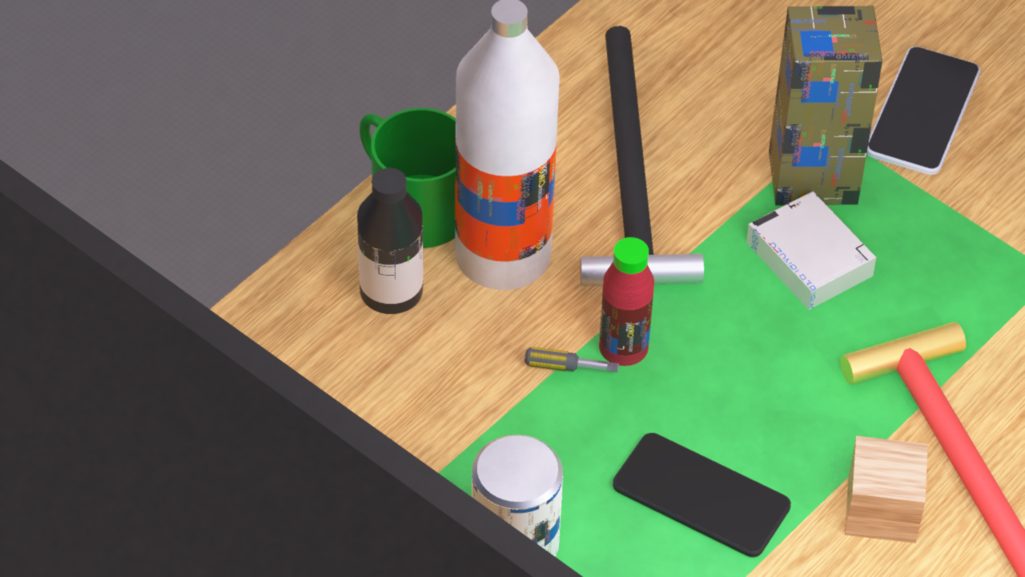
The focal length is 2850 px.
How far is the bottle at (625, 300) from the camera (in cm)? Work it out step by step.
Physical size ≈ 4.3 cm
Edge pixels: (602, 299), (652, 303)
Size in the image = √((652 − 602)² + (303 − 299)²) = 50 px
Distance = focal length × physical size / size in the image = 2850 × 4.3 / 50 = 245.1 cm
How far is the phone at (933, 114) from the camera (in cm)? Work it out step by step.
Physical size ≈ 7.4 cm
Edge pixels: (887, 95), (959, 125)
Size in the image = √((959 − 887)² + (125 − 95)²) = 78 px
Distance = focal length × physical size / size in the image = 2850 × 7.4 / 78 = 270.4 cm
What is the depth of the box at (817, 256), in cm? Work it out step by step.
Physical size ≈ 10.0 cm
Edge pixels: (775, 210), (847, 289)
Size in the image = √((847 − 775)² + (289 − 210)²) = 107 px
Distance = focal length × physical size / size in the image = 2850 × 10.0 / 107 = 266.4 cm
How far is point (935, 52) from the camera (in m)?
2.769
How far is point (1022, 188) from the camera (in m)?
2.671
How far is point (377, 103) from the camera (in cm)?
359.5
